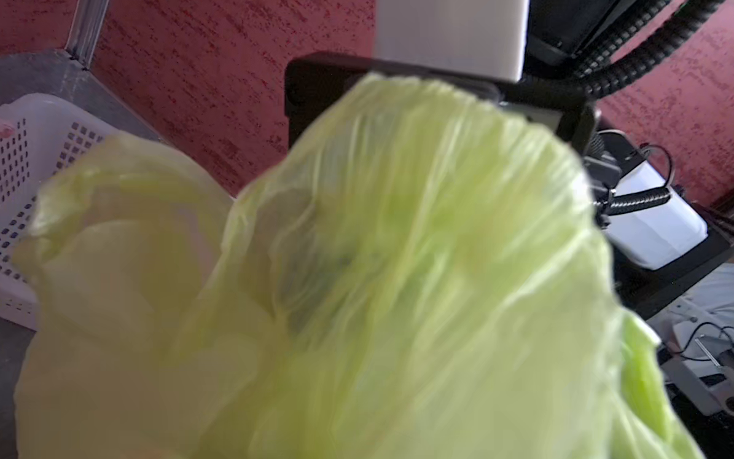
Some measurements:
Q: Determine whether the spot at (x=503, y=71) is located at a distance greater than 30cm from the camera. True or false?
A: False.
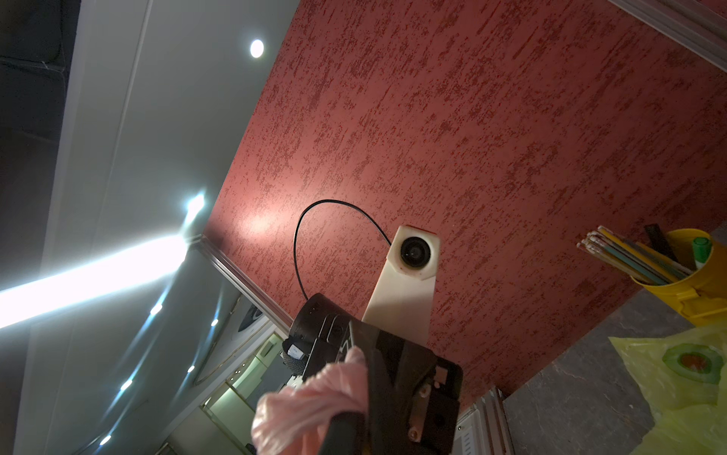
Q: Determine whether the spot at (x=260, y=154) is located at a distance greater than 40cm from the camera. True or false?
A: True.
